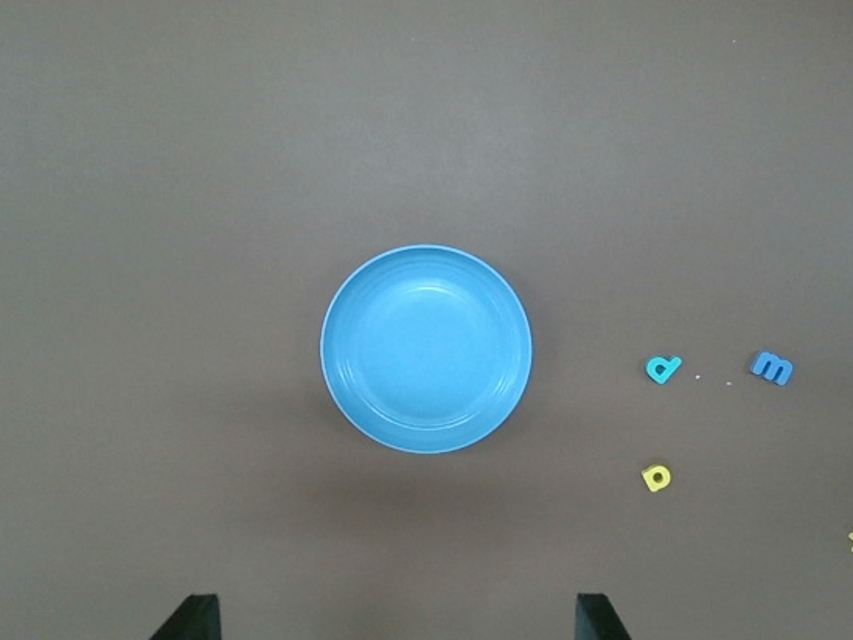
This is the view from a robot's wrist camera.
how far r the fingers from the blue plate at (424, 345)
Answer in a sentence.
From the end effector fingertips to the blue plate it is 42.7 centimetres.
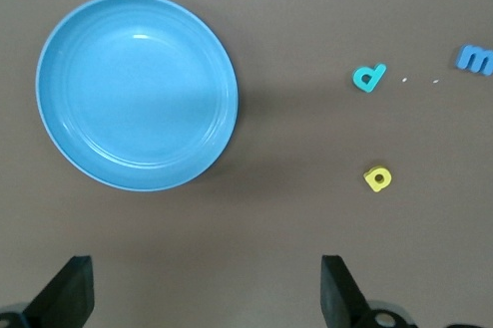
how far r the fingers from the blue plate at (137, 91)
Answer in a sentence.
From the end effector fingertips to the blue plate it is 26.1 centimetres.
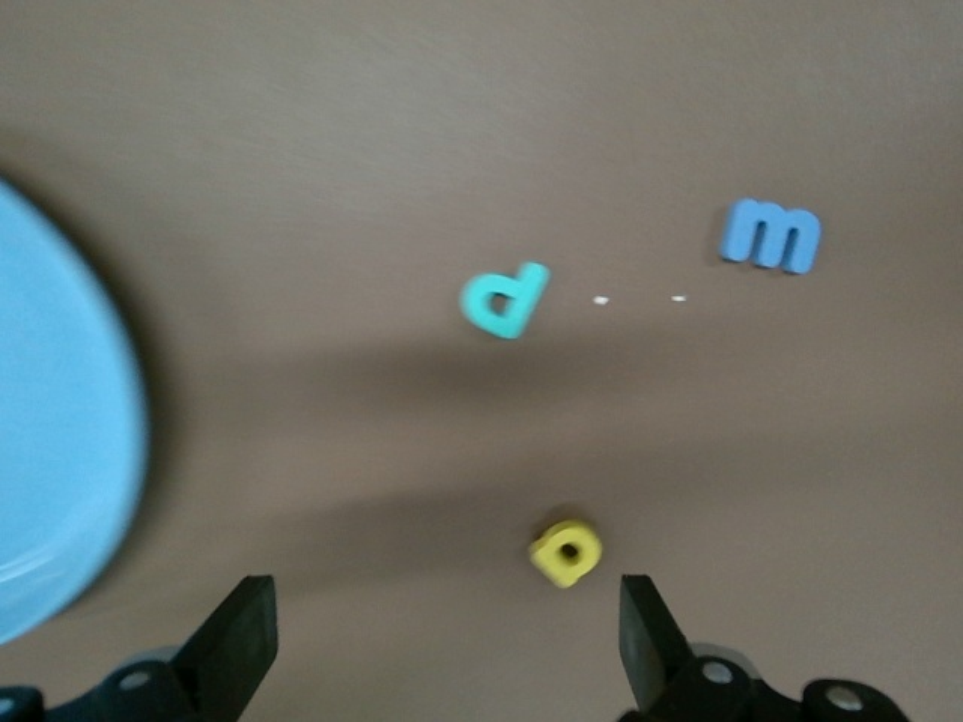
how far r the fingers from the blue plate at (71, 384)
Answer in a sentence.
From the end effector fingertips to the blue plate it is 15.9 centimetres.
